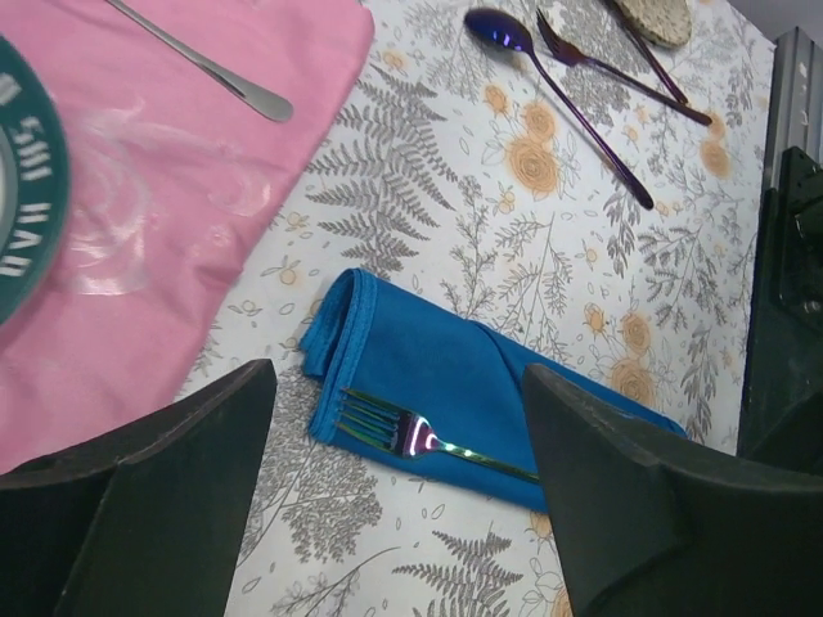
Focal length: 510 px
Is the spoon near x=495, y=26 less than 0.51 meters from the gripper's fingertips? yes
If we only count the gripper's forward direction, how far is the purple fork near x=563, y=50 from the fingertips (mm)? 342 millimeters
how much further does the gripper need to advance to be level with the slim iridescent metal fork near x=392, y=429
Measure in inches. 1.4 inches
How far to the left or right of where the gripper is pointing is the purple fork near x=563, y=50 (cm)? 13.1 centimeters right
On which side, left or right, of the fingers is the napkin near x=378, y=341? left
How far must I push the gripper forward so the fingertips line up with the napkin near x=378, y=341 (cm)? 6.7 centimeters
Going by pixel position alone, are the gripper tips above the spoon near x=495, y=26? no
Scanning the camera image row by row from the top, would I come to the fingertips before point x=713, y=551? yes
